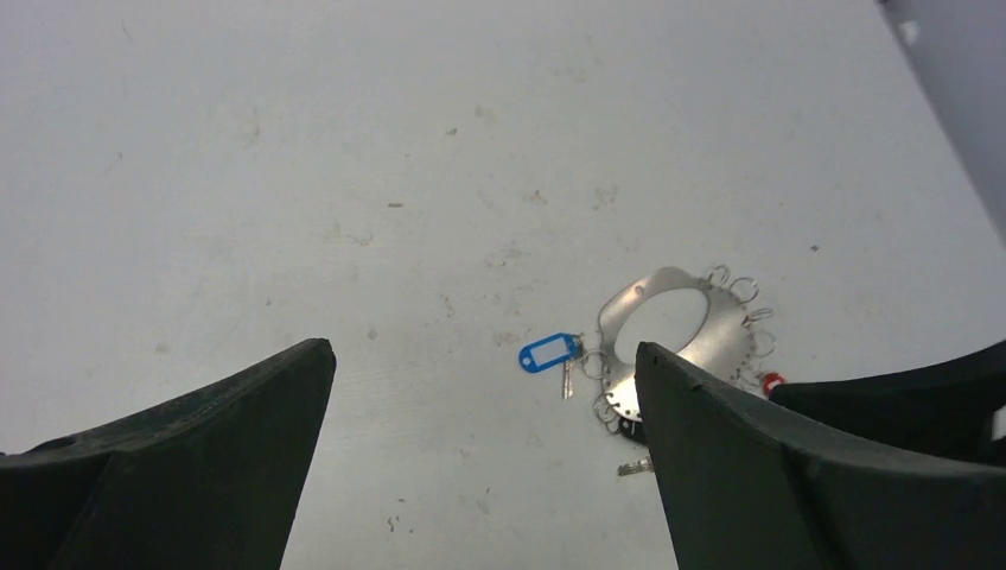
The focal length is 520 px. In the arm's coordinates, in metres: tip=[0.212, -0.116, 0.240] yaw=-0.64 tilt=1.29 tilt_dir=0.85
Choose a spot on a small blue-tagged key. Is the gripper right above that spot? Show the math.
Small blue-tagged key: pixel (549, 350)
Going straight down, the gripper lands at: (405, 437)
Gap right in the picture ≈ 0.108 m
Gap up in the picture ≈ 0.069 m
Picture right, in the arm's axes = (cos(yaw), sin(yaw)) = (cos(-0.64), sin(-0.64)) = (0.802, -0.597)
Picture up, in the arm's axes = (-sin(yaw), cos(yaw)) = (0.597, 0.802)
Move = gap right × picture right + gap up × picture up = 0.108 × (0.802, -0.597) + 0.069 × (0.597, 0.802) = (0.128, -0.009) m
Goal = tip + move = (0.212, -0.116) + (0.128, -0.009) = (0.340, -0.125) m
Length of the move = √(0.128² + (-0.009)²) = 0.128 m
Lined up (within 0.02 m)? 0.128 ≥ 0.02, so no
